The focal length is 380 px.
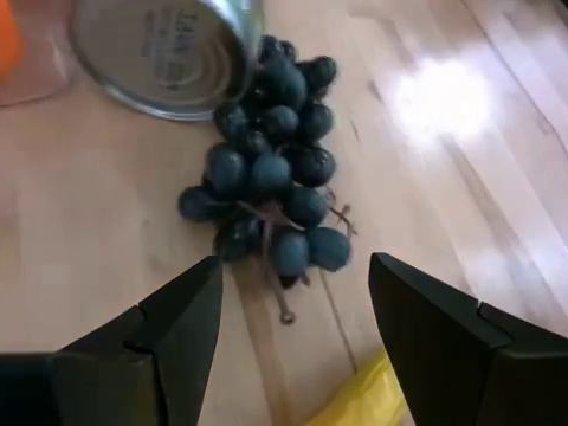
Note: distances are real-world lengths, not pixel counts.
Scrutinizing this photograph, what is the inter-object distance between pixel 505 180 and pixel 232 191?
200 mm

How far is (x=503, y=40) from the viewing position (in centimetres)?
34.0

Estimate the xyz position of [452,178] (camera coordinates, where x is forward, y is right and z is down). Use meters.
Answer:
(0.254, 0.109, -0.023)

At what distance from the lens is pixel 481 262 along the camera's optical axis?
9.16 inches

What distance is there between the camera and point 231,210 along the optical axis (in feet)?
0.567

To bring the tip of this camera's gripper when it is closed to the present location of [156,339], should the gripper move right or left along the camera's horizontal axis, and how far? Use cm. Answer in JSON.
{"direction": "left", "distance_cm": 2.6}

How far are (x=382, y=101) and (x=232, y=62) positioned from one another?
131mm

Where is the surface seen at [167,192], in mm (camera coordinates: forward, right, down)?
(191, -58, -10)

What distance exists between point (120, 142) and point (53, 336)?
0.097 metres

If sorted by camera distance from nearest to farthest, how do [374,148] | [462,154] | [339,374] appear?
[339,374] → [374,148] → [462,154]

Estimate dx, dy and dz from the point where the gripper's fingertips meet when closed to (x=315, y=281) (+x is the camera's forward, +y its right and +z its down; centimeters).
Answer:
(8.7, 1.0, 1.6)

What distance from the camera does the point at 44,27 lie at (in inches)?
8.23

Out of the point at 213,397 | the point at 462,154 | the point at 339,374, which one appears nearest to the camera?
the point at 213,397

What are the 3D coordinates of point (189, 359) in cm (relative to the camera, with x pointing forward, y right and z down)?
(7.4, -1.8, 2.8)

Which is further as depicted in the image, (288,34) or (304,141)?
(288,34)

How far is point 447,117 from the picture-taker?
0.909 ft

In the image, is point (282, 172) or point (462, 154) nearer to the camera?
point (282, 172)

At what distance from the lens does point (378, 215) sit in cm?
22.4

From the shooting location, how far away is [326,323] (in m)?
0.189

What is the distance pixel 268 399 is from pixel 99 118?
160 mm

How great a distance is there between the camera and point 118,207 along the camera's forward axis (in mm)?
181

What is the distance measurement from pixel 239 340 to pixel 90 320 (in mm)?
64

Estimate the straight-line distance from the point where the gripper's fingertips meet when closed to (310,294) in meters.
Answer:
0.086

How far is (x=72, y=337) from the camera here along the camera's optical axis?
0.503 feet

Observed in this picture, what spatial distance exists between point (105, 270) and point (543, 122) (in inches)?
12.94

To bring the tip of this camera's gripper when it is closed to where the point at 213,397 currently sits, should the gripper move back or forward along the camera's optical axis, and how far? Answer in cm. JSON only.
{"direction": "forward", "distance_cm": 5.1}

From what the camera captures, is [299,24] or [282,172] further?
[299,24]
